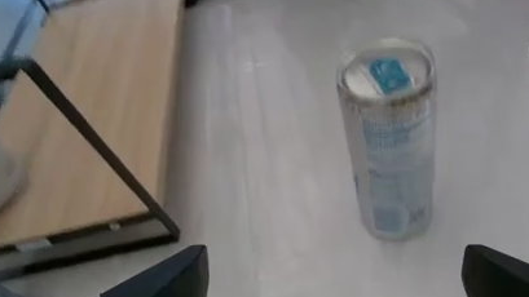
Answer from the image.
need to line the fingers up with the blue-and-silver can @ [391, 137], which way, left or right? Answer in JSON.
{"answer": "right"}
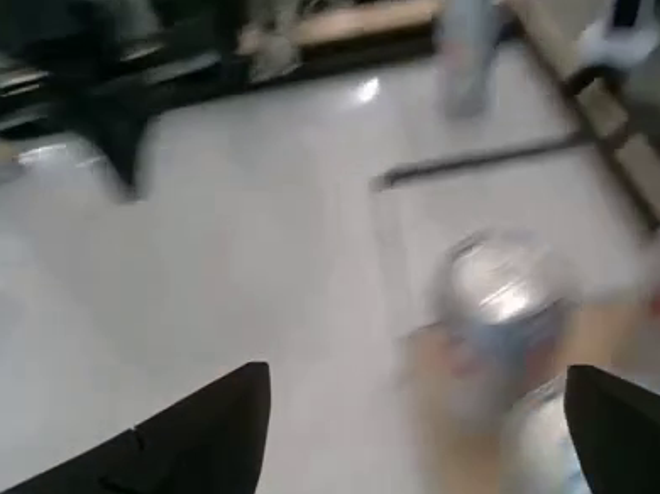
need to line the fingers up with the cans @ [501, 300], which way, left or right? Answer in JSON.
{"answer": "right"}
